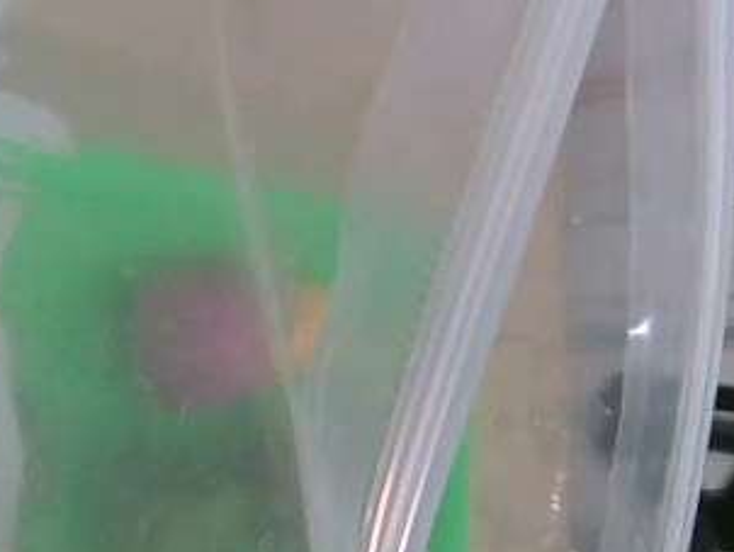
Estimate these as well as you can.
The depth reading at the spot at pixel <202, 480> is 18 inches.
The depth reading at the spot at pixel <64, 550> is 16 inches.
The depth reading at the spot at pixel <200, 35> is 20 inches.
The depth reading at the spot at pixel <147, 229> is 18 inches.
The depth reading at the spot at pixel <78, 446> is 17 inches.
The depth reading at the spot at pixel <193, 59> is 20 inches.
